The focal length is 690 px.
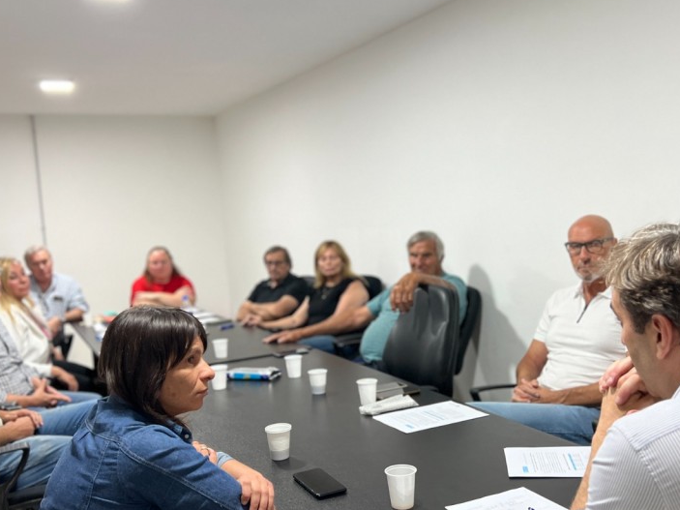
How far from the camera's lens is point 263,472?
188cm

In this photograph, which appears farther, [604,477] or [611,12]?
[611,12]

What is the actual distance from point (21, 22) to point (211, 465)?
3.49 m

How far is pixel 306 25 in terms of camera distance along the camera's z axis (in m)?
4.52

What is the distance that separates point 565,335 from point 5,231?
5.94 metres

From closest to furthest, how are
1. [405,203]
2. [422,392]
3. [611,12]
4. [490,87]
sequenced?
[422,392] < [611,12] < [490,87] < [405,203]

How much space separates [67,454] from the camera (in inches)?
61.5

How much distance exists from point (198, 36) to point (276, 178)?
2258mm

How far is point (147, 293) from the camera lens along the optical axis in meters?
5.73

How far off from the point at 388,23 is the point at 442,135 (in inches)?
34.1

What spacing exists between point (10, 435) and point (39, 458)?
14cm

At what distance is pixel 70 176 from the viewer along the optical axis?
24.1ft

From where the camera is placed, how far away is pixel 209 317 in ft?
16.8

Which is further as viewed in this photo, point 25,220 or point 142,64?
point 25,220

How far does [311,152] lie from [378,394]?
12.5 ft

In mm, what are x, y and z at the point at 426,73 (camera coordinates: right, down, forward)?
(563, -1182, 4517)

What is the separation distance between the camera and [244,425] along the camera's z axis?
2.32m

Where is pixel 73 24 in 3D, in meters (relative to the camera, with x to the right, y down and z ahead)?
(-1.56, -1.35, 4.16)

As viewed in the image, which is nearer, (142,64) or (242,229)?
(142,64)

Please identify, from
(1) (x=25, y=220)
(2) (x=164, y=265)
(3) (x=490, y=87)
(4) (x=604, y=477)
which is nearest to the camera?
(4) (x=604, y=477)

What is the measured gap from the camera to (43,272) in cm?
542

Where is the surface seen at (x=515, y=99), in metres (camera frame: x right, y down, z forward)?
(0.97, -0.86, 3.82)

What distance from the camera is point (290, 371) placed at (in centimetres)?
295
